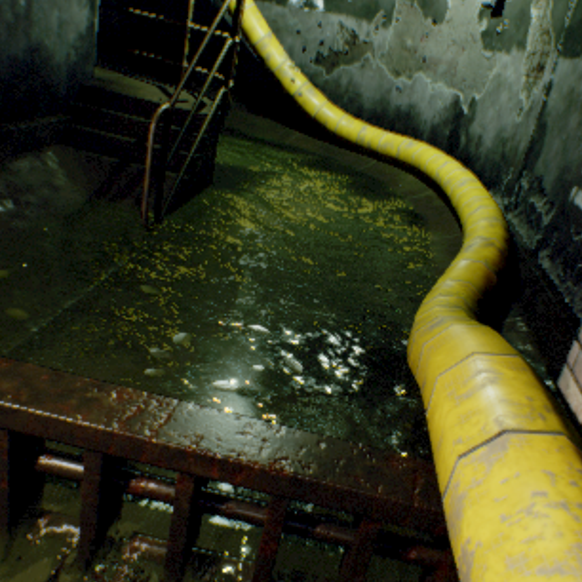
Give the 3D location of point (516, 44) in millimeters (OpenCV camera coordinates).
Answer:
(2708, -2915, 7224)

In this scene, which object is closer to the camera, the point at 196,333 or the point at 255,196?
the point at 196,333

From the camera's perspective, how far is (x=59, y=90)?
613 cm

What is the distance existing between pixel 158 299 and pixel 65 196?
156 centimetres

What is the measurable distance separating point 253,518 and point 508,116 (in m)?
6.41

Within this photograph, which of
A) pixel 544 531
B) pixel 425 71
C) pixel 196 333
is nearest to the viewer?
pixel 544 531

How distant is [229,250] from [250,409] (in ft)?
8.48

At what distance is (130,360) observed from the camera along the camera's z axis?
12.0 feet

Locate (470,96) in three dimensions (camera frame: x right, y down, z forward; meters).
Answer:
(2.49, -2.65, 8.33)

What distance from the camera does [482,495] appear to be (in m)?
1.41

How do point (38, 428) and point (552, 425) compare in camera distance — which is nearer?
point (552, 425)

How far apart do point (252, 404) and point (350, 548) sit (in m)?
1.55

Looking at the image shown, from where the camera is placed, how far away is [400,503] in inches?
71.3

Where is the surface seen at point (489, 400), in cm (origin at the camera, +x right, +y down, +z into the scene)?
(58, 32, 170)

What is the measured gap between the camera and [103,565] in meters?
2.22

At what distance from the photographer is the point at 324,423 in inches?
126

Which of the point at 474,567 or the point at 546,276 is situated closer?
the point at 474,567

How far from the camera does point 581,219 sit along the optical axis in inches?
163

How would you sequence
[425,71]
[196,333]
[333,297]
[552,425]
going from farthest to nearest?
[425,71] → [333,297] → [196,333] → [552,425]

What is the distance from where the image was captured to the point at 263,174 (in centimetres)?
902

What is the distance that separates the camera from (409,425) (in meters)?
3.26

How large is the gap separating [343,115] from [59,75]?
202 inches

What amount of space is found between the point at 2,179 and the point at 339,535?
164 inches
